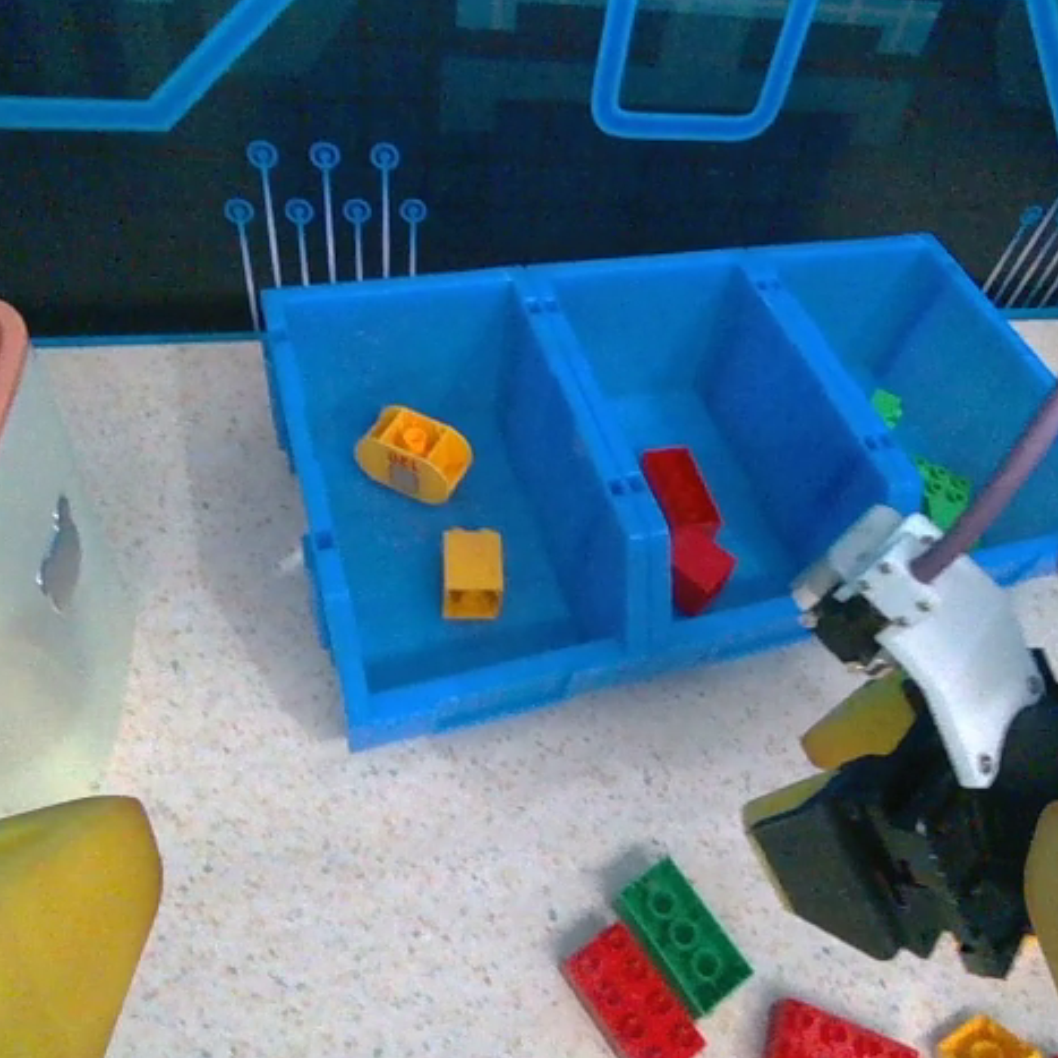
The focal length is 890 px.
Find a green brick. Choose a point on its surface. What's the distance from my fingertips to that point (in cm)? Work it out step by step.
Where the fingertips would meet: pixel (587, 848), depth ≈ 9.3 cm
Green brick: pixel (658, 905), depth ≈ 41.5 cm
Forward = object depth - fingertip depth = 41.5 - 9.3 = 32.2 cm
Right of the fingertips ≈ 3.8 cm
Down from the fingertips ≈ 14.6 cm
Total distance = √(forward² + right² + down²) = √(32.2² + 3.8² + 14.6²) = 35.6 cm
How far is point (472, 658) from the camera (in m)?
0.490
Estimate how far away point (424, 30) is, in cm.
49.8
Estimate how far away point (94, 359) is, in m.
0.577
